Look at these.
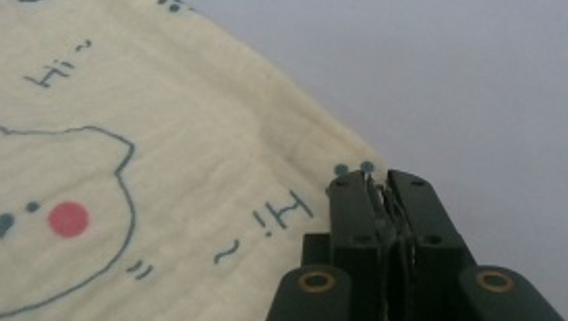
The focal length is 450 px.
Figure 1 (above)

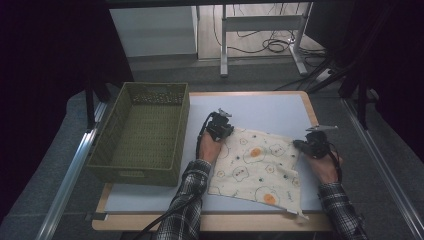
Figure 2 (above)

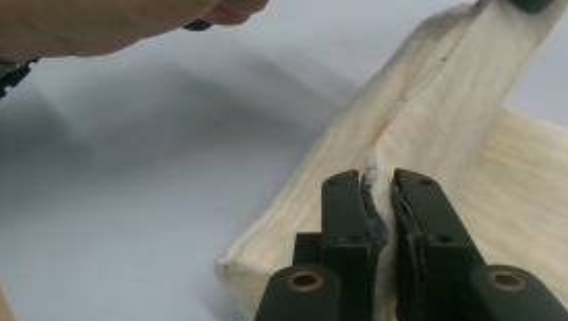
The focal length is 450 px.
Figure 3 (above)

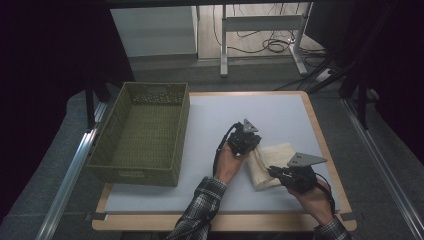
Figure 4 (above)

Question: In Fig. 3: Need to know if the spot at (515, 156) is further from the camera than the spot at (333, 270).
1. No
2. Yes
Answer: 2

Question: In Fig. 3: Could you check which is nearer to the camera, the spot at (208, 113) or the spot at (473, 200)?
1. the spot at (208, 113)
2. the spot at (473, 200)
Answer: 2

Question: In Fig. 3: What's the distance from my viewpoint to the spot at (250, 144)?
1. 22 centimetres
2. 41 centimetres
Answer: 1

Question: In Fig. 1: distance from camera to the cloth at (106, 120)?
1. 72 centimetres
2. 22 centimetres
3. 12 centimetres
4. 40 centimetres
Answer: 3

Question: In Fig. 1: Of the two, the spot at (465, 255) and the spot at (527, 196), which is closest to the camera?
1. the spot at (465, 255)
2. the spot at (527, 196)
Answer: 1

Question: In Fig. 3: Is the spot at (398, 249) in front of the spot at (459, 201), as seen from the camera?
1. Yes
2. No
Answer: 1

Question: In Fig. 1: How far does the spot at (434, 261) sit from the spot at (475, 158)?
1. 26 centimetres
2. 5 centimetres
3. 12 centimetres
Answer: 2

